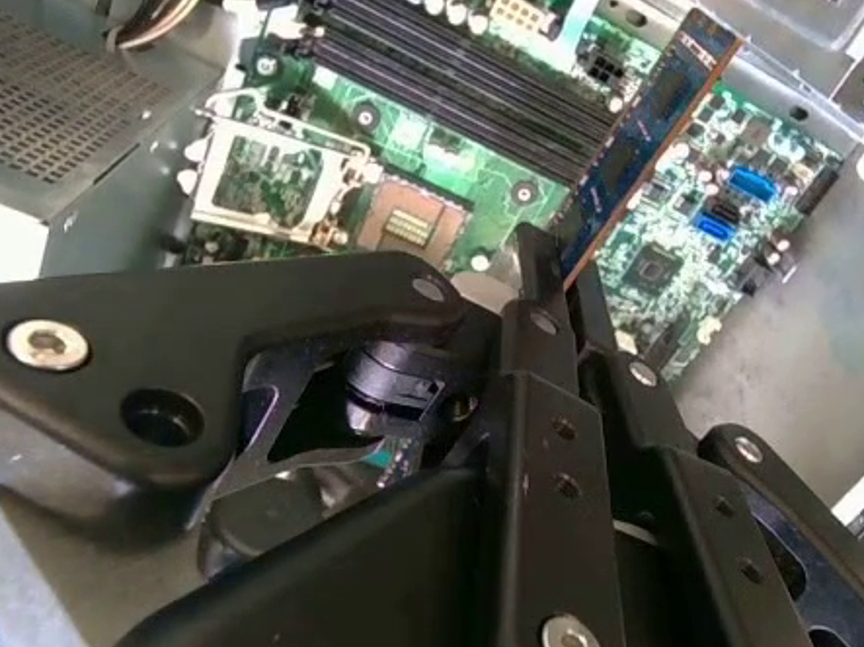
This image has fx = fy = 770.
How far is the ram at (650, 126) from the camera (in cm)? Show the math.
Real size ≈ 5.1 cm
Endpoints: (559, 265), (717, 24)
Size in pixels = √((717 − 559)² + (265 − 24)²) = 288 px
Distance = focal length × real size ÷ size in pixels = 770 × 5.1 ÷ 288 = 13.6 cm
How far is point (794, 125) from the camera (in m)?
0.34
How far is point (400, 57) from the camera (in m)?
0.30
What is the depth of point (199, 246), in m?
0.35
